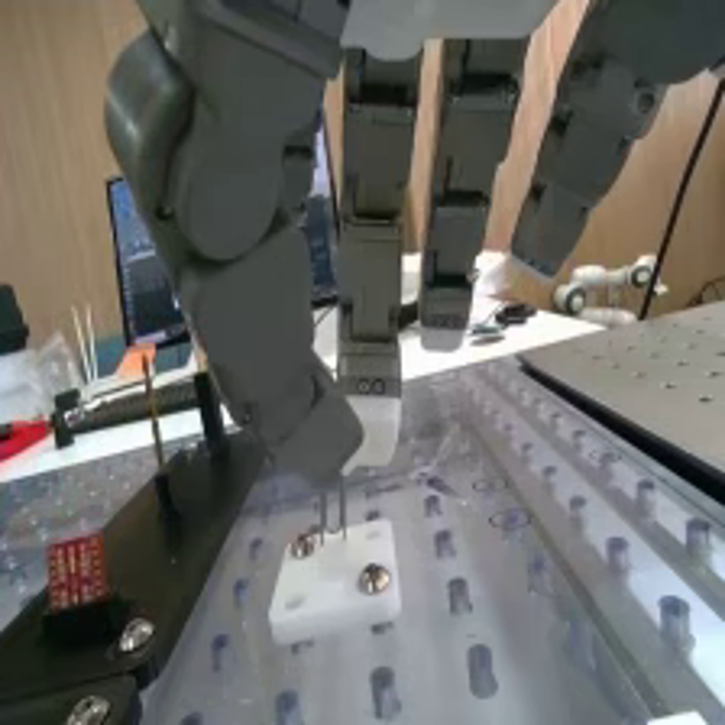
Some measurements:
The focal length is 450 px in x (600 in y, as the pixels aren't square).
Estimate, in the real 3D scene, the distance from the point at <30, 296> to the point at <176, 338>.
Around 2.34 m.
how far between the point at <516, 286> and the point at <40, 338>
About 2.86 m apart.
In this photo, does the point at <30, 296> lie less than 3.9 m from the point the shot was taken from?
yes
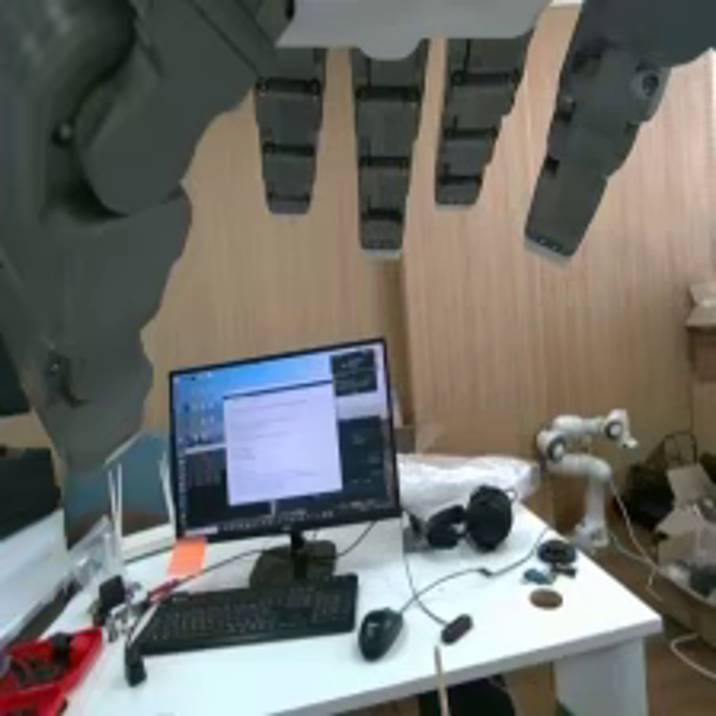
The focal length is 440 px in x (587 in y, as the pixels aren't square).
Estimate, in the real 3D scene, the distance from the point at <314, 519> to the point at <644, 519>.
Around 2.54 m.
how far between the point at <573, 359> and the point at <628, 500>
About 0.78 m apart.
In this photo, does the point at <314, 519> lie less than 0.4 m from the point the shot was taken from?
no
